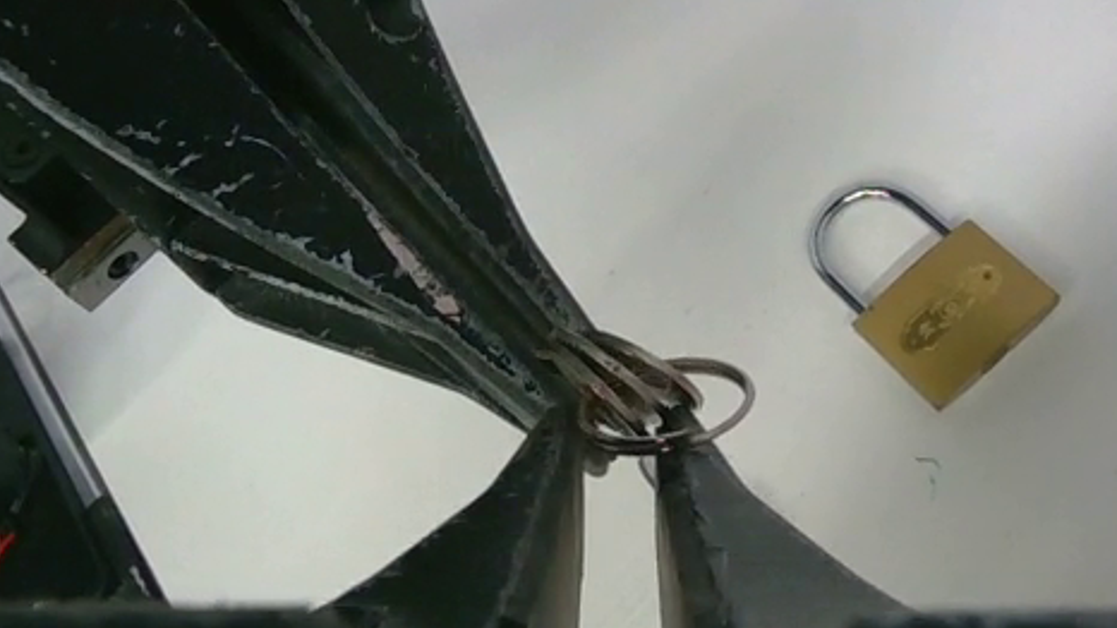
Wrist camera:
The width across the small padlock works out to 65 millimeters.
